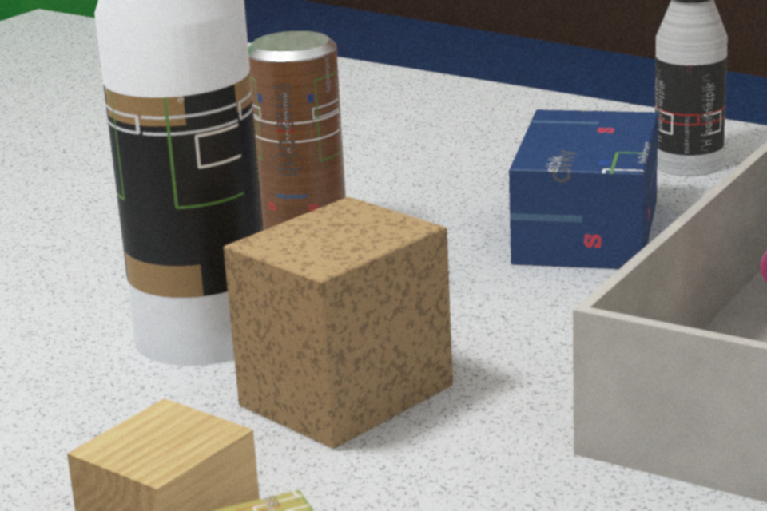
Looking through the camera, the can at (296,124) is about 96.8 cm away.
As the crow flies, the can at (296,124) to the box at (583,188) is 17.0 cm.
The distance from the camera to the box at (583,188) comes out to 96.4 cm.
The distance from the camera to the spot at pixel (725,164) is 113.2 cm.
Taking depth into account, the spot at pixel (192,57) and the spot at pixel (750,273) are 34.3 cm apart.
